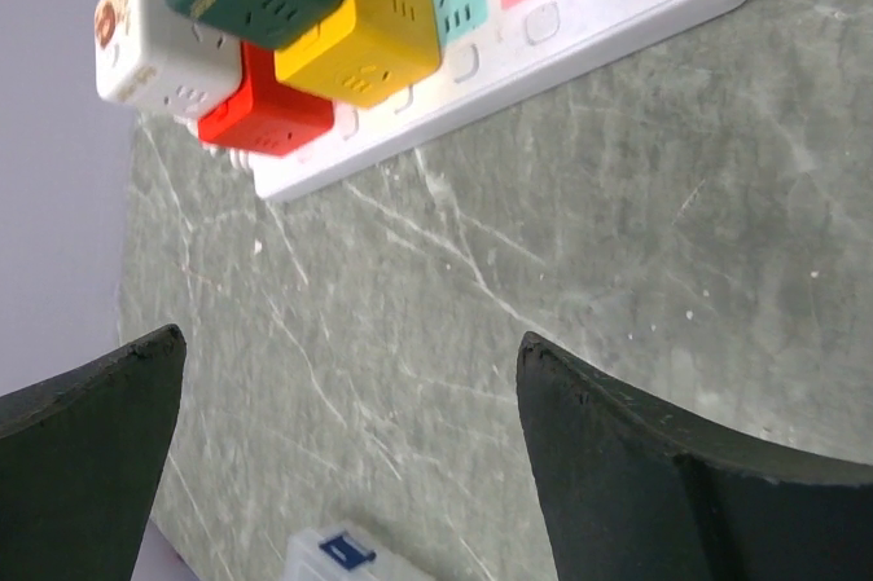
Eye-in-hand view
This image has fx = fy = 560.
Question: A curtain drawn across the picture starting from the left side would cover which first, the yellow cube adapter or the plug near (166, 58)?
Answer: The plug

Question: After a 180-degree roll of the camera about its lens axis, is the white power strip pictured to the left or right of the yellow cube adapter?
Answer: Left

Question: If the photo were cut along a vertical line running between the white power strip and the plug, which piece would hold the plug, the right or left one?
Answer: Left

